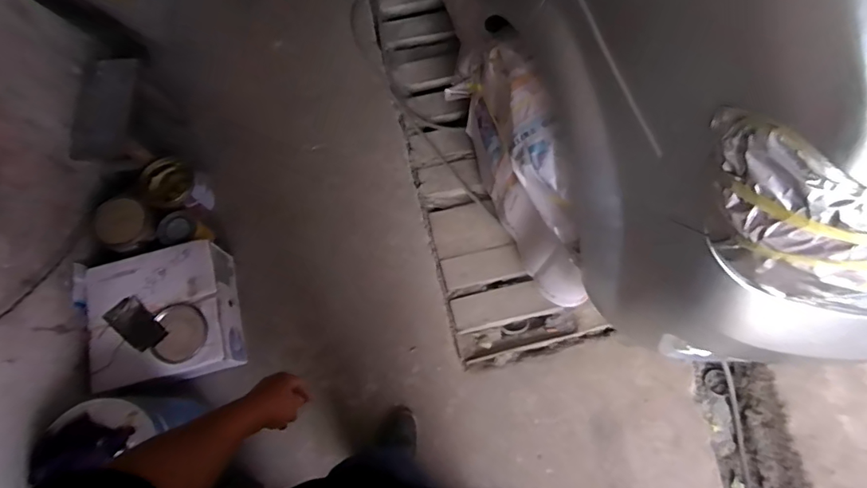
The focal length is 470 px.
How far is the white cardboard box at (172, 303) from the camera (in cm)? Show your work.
Endpoints: (86, 326), (239, 298)
Physical size ≈ 41.5 cm
Size in pixels = √((239 - 86)² + (326 - 298)²) = 156 px
Depth = focal length · physical size / size in pixels = 470 · 41.5 / 156 = 125.0 cm
